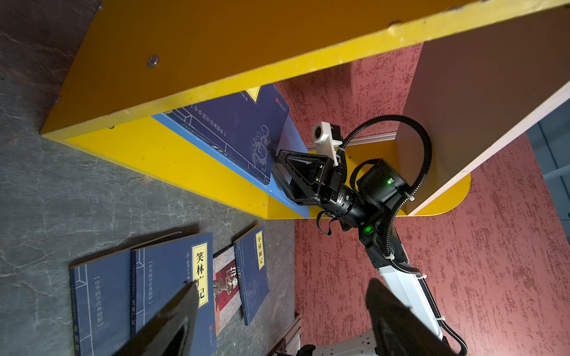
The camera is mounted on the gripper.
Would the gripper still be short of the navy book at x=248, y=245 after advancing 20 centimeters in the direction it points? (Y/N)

Y

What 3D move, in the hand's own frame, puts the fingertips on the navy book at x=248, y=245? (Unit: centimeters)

Move 8.1 centimeters left, 27.7 centimeters down and 31.3 centimeters forward.

